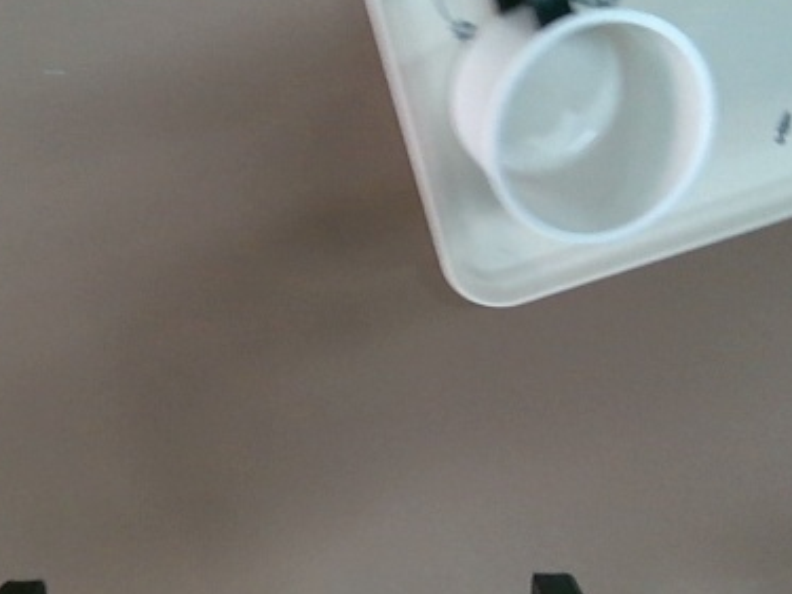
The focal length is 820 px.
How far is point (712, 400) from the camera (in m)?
0.495
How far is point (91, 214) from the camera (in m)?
0.403
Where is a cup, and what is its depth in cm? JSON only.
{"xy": [581, 108], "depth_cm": 41.0}
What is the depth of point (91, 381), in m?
0.440
